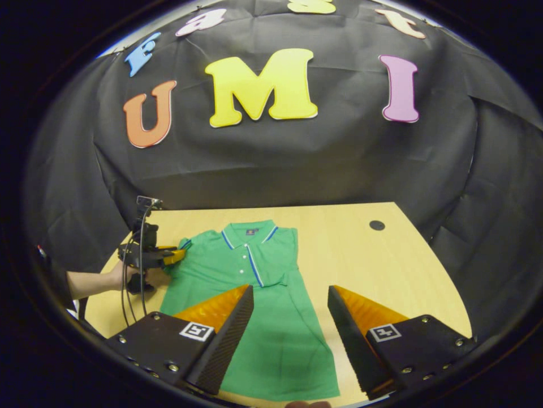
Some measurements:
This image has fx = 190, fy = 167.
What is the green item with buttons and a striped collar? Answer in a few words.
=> A polo shirt
Of the spot at (349, 164) and the table at (409, 266), which lies nearer to the camera? Tell me briefly.
=> Looks like the table at (409, 266).
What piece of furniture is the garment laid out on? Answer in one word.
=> Table
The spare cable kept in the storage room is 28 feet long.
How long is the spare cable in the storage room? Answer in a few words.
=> 28 feet
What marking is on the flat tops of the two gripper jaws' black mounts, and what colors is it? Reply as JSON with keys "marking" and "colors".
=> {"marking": "square fiducial tag", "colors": ["black", "white"]}
